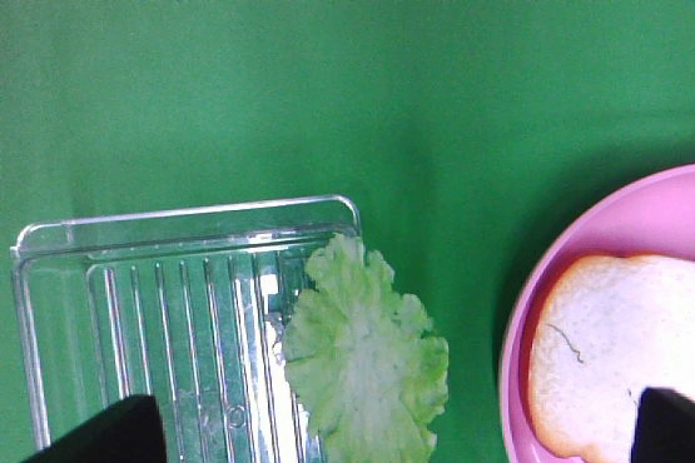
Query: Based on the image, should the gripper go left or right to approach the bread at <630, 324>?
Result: right
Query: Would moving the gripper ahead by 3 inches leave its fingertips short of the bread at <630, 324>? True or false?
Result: true
